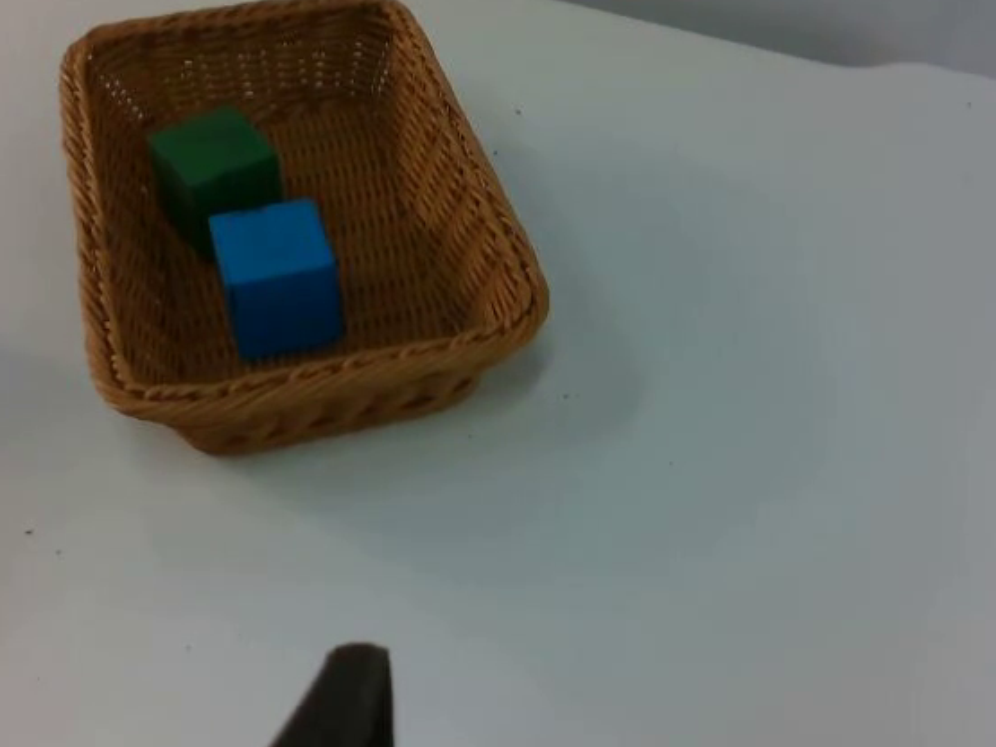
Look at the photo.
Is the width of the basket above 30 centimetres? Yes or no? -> No
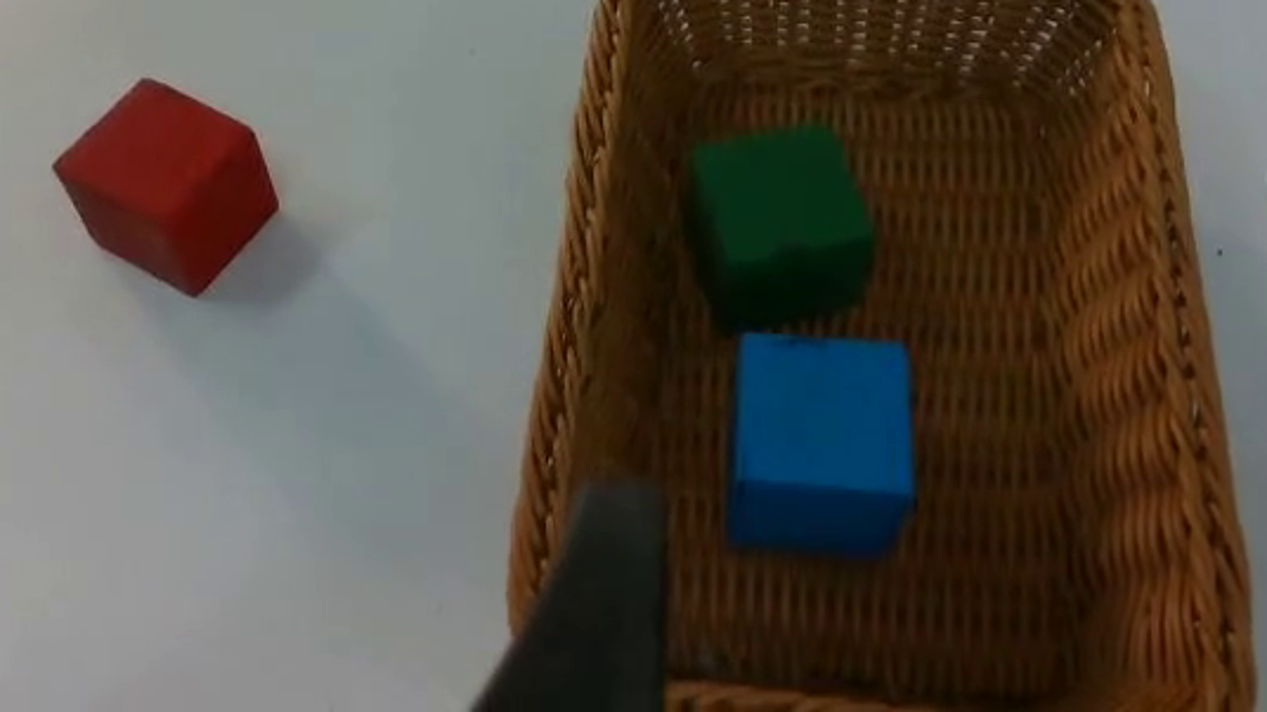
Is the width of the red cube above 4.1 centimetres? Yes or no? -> Yes
